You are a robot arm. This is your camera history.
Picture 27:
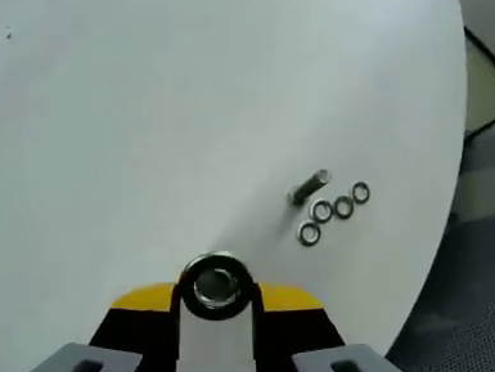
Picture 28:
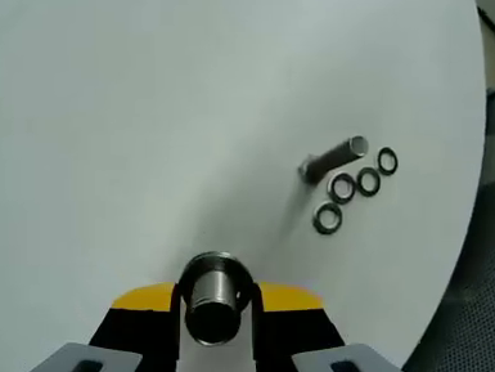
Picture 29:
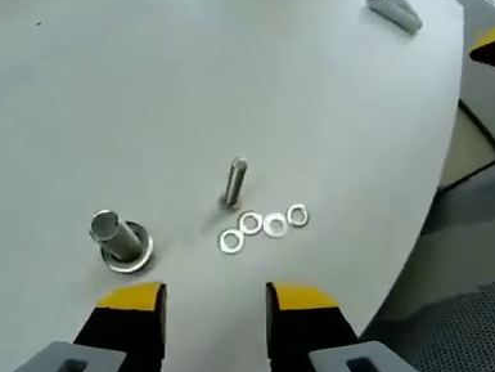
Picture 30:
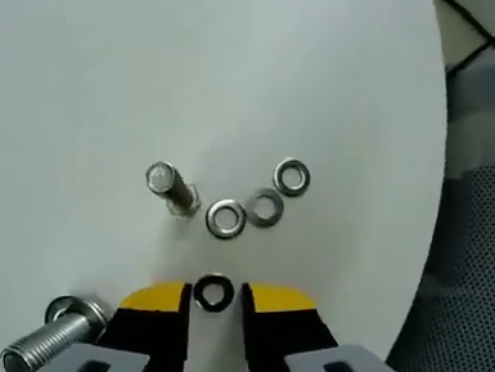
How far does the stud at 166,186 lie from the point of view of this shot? 7.3 cm
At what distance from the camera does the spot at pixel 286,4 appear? 16.6 cm
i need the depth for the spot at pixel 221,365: 12.3 cm
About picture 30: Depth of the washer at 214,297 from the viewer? 12.9 cm
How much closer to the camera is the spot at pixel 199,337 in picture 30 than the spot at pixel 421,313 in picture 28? 4.0 cm
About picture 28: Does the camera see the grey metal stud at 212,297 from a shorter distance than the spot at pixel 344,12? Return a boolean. True
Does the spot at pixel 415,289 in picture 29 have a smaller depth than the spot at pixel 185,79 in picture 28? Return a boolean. False
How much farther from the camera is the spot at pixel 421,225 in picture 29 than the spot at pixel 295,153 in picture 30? 9.0 cm
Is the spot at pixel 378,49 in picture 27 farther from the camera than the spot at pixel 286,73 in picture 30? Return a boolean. True
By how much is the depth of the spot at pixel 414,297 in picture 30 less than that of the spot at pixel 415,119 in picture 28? 3.5 cm
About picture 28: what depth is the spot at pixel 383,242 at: 16.6 cm
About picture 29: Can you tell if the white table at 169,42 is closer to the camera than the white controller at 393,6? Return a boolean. True
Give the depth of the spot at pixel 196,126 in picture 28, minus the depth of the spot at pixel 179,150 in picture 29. -7.2 cm
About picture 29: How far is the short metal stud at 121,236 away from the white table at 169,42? 26.8 cm
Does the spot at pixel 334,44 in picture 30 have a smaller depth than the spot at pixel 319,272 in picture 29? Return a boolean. True
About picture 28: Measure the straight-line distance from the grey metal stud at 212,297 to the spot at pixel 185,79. 13.2 cm
